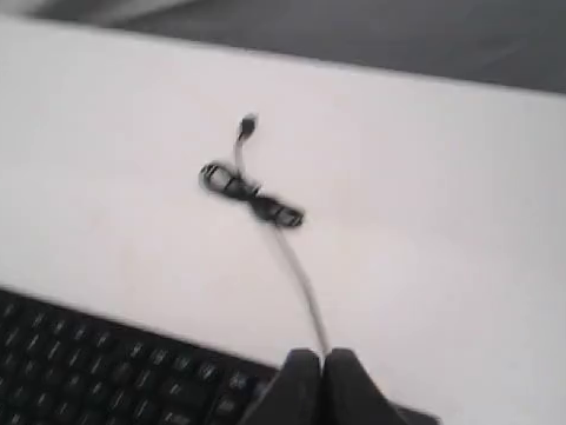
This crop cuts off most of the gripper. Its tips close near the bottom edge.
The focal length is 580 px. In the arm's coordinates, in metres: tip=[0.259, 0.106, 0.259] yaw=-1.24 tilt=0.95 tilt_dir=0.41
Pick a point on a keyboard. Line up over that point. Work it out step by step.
Keyboard: at (71, 412)
Where the gripper would land: below the image
Gap right in the image: about -0.186 m
Gap up in the image: about 0.093 m
Image right, in the arm's axes = (cos(yaw), sin(yaw)) = (cos(-1.24), sin(-1.24)) = (0.325, -0.946)
Image up, in the arm's axes = (-sin(yaw), cos(yaw)) = (0.946, 0.325)
Move = gap right * image right + gap up * image up = -0.186 * (0.325, -0.946) + 0.093 * (0.946, 0.325) = (0.028, 0.206) m
New position = tip + move = (0.259, 0.106) + (0.028, 0.206) = (0.287, 0.312) m
Length of the move = sqrt(0.028^2 + 0.206^2) = 0.208 m
Lined up to begin with (within 0.02 m)? 0.208 >= 0.02, so no
